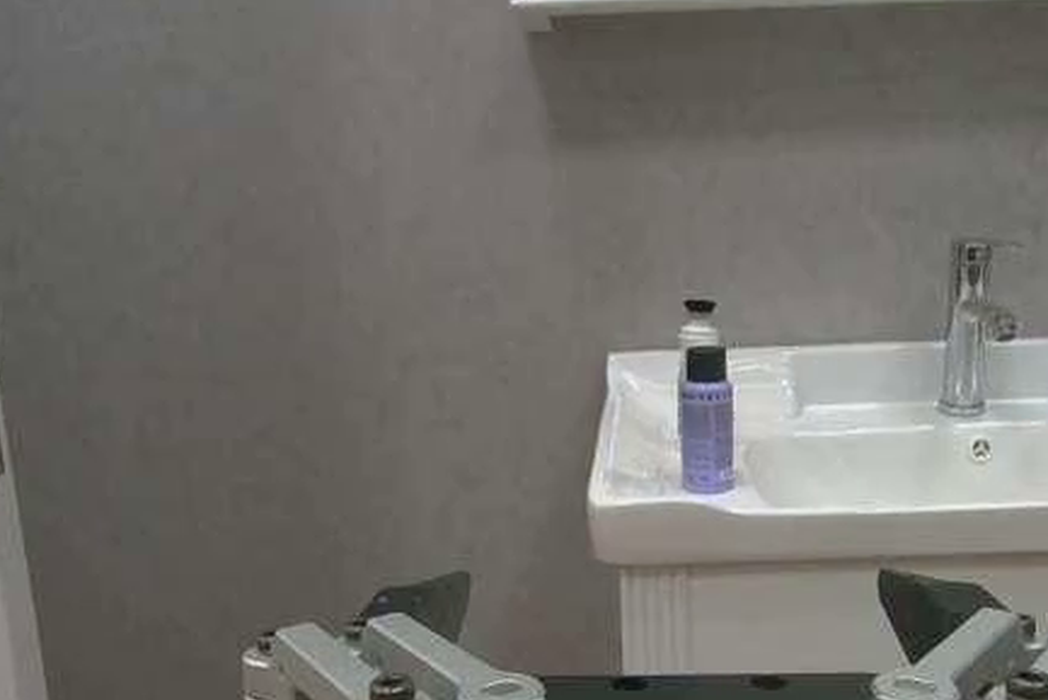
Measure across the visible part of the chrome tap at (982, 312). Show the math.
Physical size ≈ 19.3 cm
Opposite edges: (975, 414), (988, 240)
Size in pixels = √((988 - 975)² + (414 - 240)²) = 174 px
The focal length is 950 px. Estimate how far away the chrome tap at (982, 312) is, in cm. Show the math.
Distance from the camera = focal length · physical size / size in pixels = 950 · 19.3 / 174 = 105.4 cm
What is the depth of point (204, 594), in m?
1.186
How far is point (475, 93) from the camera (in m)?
1.071
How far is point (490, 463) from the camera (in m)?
1.151
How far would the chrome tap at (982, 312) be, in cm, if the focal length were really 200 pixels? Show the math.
Distance from the camera = focal length · physical size / size in pixels = 200 · 19.3 / 174 = 22.2 cm
